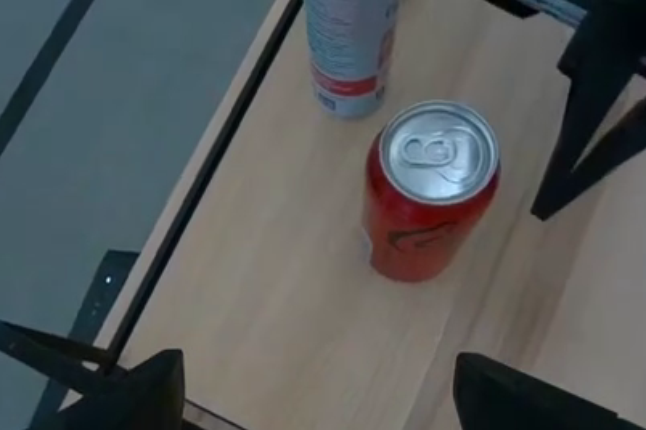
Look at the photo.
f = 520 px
How far from the tips of my gripper is the red can?
(A) 96 mm
(B) 57 mm
(C) 161 mm
(D) 34 mm
C
